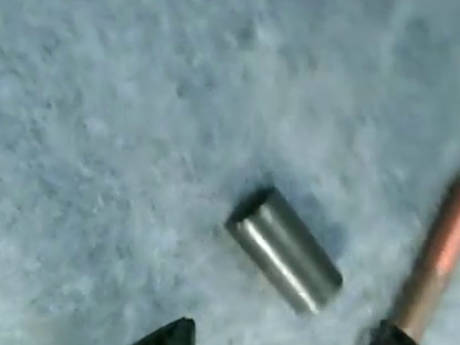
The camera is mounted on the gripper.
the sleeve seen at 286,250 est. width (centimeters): 1.7
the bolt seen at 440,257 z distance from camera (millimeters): 140
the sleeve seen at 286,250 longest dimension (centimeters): 3.8
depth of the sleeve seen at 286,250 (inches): 5.3
